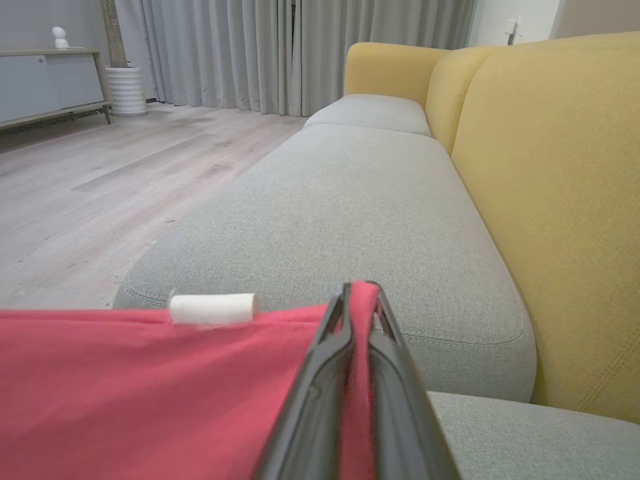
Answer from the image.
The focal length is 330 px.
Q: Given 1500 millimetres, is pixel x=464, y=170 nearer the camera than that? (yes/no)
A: yes
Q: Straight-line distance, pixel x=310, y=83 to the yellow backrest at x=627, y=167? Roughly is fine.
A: 3278 millimetres
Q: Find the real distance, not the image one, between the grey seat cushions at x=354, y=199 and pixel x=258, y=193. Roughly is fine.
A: 173 millimetres
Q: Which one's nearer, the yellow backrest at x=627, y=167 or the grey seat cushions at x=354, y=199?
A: the yellow backrest
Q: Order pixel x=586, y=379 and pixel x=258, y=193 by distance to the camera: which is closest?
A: pixel x=586, y=379
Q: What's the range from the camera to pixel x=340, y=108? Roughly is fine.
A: 1684 millimetres
